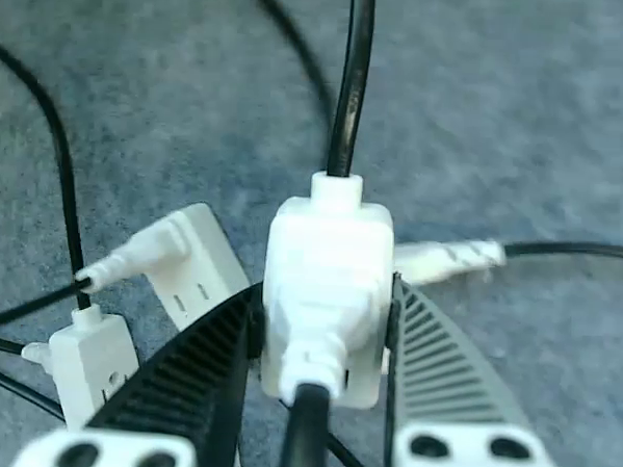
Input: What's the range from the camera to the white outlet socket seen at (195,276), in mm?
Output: 169 millimeters
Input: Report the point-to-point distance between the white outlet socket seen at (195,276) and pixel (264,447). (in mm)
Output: 86 millimeters
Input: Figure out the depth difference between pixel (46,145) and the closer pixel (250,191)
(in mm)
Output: 34 millimeters
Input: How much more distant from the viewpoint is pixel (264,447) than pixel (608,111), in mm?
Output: 62 millimeters
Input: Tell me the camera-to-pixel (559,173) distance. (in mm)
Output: 145 millimeters
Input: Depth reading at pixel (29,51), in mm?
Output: 207 millimeters
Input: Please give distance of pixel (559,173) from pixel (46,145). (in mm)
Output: 212 millimeters
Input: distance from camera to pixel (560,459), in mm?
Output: 159 millimeters
